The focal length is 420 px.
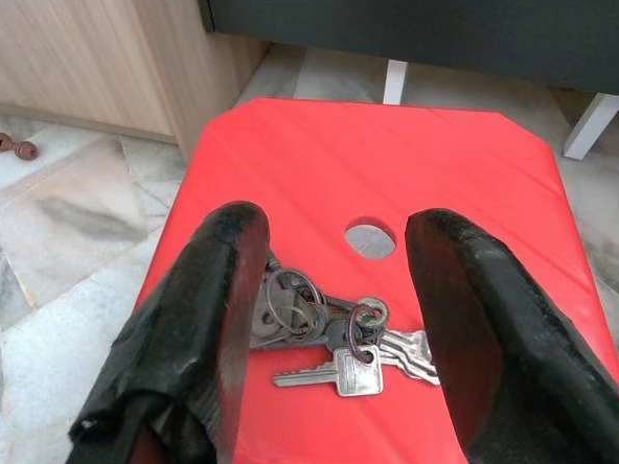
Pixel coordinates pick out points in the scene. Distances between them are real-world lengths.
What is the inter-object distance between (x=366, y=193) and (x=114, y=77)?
0.651 meters

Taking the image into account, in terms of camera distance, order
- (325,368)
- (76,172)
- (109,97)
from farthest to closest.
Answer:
(76,172) → (109,97) → (325,368)

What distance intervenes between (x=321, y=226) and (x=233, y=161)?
86 mm

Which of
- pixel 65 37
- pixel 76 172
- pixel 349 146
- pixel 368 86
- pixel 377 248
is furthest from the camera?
pixel 368 86

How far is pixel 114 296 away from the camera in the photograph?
74.4cm

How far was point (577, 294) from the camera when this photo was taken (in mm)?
240

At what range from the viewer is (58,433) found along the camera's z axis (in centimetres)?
62.4

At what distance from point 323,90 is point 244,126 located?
768 mm

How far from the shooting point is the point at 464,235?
0.076 metres

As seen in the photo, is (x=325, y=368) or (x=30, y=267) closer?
(x=325, y=368)

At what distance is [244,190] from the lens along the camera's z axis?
0.288 m

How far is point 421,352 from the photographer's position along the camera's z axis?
0.708 feet

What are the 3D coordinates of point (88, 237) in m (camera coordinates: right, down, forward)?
(-0.423, 0.011, 0.814)

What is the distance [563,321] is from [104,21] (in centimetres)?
76.7

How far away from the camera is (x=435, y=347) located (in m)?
0.086

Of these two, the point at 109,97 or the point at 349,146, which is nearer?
the point at 349,146

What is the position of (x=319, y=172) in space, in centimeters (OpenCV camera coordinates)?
(0.7, -4.1, 29.6)

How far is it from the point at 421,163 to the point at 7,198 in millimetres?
906

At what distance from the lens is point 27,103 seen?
0.888 metres

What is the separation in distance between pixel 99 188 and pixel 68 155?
138mm

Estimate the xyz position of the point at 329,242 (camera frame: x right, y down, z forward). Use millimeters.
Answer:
(13, 7, 261)

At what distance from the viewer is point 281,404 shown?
8.09 inches

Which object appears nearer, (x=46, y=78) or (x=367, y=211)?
(x=367, y=211)
